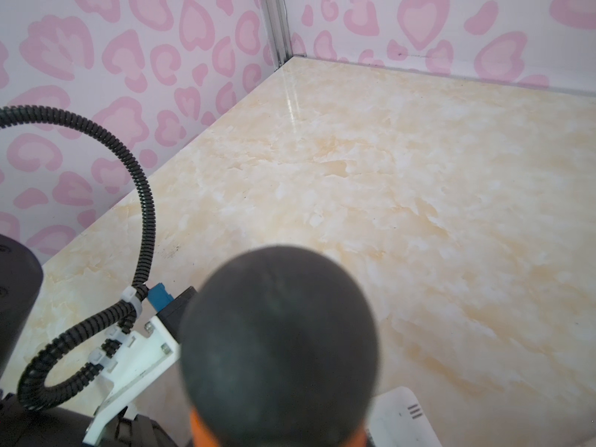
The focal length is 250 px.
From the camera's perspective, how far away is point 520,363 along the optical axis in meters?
0.189

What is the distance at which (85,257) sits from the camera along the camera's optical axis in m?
0.324

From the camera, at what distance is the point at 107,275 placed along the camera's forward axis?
11.78 inches

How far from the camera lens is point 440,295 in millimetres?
223

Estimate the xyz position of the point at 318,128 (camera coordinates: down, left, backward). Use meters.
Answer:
(-0.134, -0.028, -0.382)

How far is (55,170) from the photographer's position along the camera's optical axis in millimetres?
364

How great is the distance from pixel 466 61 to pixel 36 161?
660mm

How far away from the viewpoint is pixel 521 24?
0.341 metres

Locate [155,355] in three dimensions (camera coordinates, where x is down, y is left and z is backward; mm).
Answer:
(84, 98, -161)

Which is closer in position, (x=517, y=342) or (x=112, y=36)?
(x=517, y=342)

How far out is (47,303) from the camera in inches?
11.49

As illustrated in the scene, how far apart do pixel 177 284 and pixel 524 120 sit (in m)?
0.438

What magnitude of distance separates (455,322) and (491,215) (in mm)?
110

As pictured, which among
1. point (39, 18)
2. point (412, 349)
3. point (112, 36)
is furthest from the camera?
point (112, 36)

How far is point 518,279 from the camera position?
220mm

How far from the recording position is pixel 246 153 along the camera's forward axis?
383 mm

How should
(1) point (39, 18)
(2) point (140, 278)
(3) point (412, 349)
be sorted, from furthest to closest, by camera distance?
(1) point (39, 18) → (3) point (412, 349) → (2) point (140, 278)

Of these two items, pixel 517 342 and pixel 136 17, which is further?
pixel 136 17

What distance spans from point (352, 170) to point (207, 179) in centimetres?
20.9

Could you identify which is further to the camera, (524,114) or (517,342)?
(524,114)

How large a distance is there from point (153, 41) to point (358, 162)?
0.386 meters

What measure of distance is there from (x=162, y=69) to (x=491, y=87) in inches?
20.00

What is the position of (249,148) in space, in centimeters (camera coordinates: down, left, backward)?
(-11.1, 7.8, -38.9)
